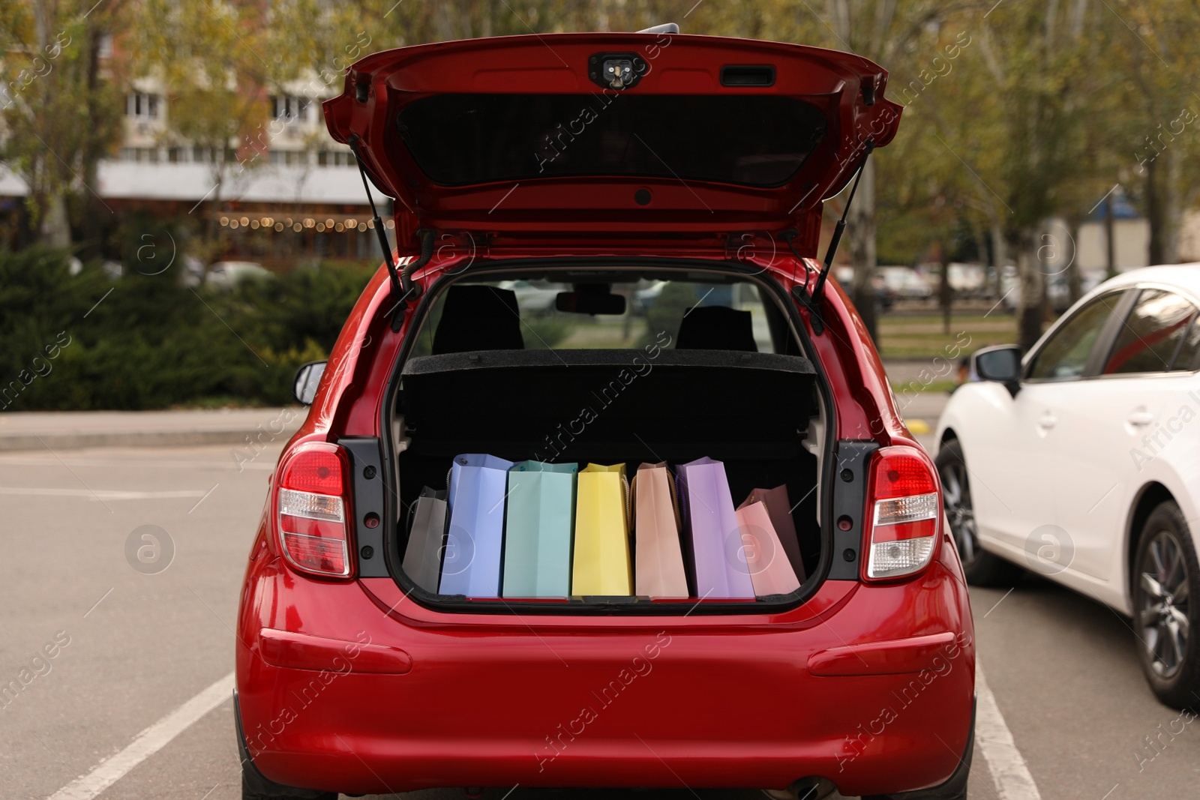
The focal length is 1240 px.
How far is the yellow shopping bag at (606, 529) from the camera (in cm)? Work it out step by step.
Endpoints: (602, 465), (602, 595)
Physical size ≈ 33.9 cm
Size in pixels = 595 - 465 = 130 px
Depth = focal length × physical size / size in pixels = 1240 × 33.9 / 130 = 323.4 cm
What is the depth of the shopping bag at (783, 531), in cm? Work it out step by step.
Endpoints: (780, 485), (802, 582)
Physical size ≈ 28.0 cm
Size in pixels = √((802 - 780)² + (582 - 485)²) = 99 px
Depth = focal length × physical size / size in pixels = 1240 × 28.0 / 99 = 350.7 cm
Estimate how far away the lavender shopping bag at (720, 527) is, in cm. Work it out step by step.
Endpoints: (693, 460), (726, 598)
Physical size ≈ 37.3 cm
Size in pixels = √((726 - 693)² + (598 - 460)²) = 142 px
Depth = focal length × physical size / size in pixels = 1240 × 37.3 / 142 = 325.7 cm
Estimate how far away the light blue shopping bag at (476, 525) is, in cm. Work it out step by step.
Endpoints: (483, 454), (467, 597)
Physical size ≈ 37.6 cm
Size in pixels = √((483 - 467)² + (597 - 454)²) = 144 px
Depth = focal length × physical size / size in pixels = 1240 × 37.6 / 144 = 323.8 cm
